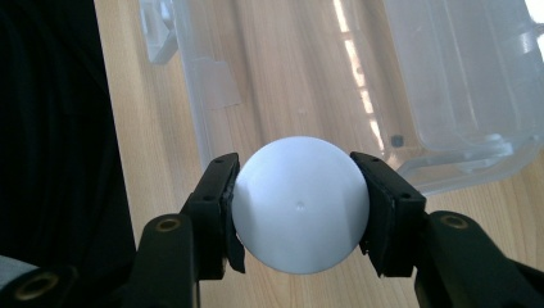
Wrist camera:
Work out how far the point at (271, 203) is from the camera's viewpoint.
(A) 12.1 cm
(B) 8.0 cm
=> (B)
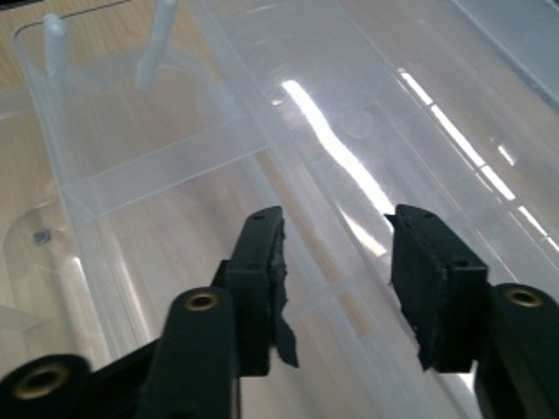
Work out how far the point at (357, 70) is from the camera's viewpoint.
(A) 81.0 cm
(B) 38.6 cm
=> (B)
